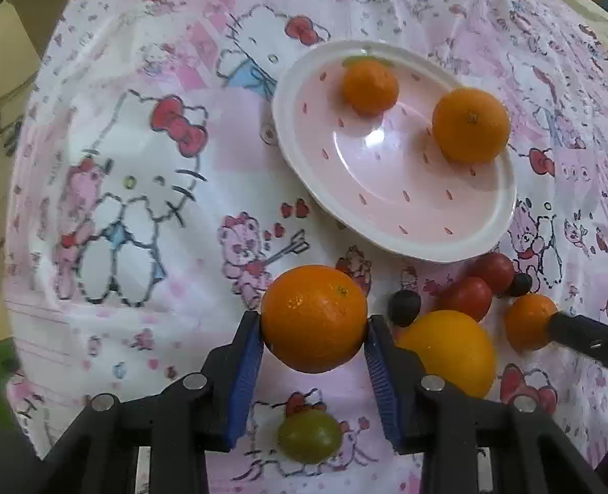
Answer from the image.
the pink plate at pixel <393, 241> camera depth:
175 mm
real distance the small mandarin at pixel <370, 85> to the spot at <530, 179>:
174 mm
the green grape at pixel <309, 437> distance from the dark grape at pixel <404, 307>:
90 mm
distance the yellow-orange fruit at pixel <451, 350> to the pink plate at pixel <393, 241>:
68 mm
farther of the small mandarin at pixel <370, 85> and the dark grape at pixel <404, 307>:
the small mandarin
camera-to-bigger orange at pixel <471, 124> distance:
194 mm
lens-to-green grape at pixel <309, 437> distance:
132 mm
